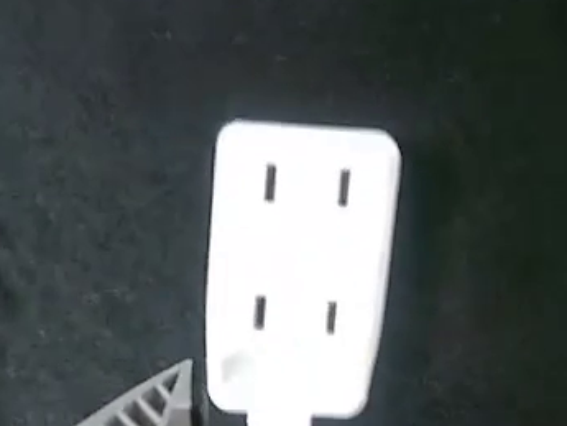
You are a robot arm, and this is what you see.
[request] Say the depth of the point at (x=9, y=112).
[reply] 5.8 inches
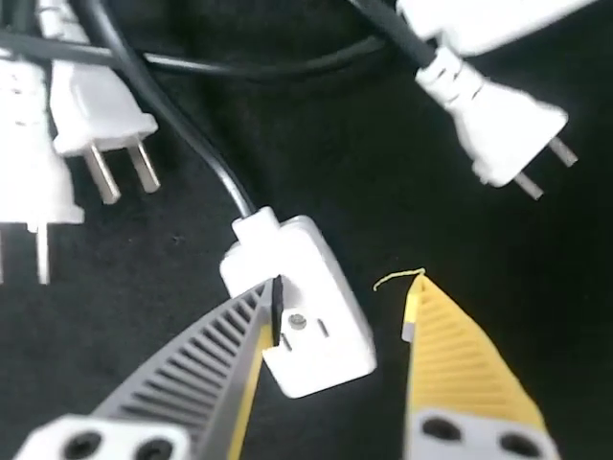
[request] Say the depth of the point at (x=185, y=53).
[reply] 4.1 inches
